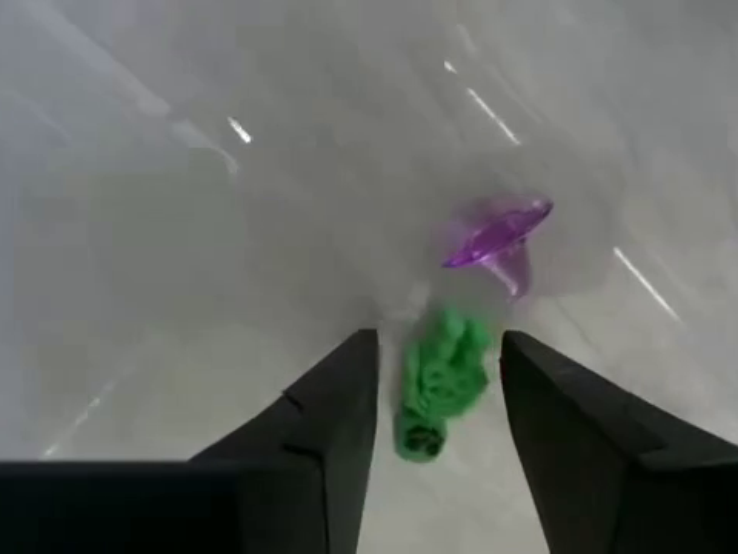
Query: Which lies at the greater depth: the spot at pixel (720, 445) or the counter seen at (146, 231)?
Result: counter seen at (146, 231)
Query: Quick one: depth of the green trinket seen at (434, 385) (inches)? A rough figure will do. Number only.
Result: 4
Query: What is the distance between the spot at pixel (729, 193) and the green trinket seen at (434, 385), measured point to point (inches)? A rough figure will do. Number only.
Result: 3
Query: Work out how far the spot at pixel (329, 42) is from the spot at pixel (3, 319). Report lengths in inches. A rough figure will do. Number only.
Result: 3
Query: As seen in the photo, which lies farther from the camera: the spot at pixel (729, 193) or the spot at pixel (452, 496)?
Result: spot at pixel (452, 496)
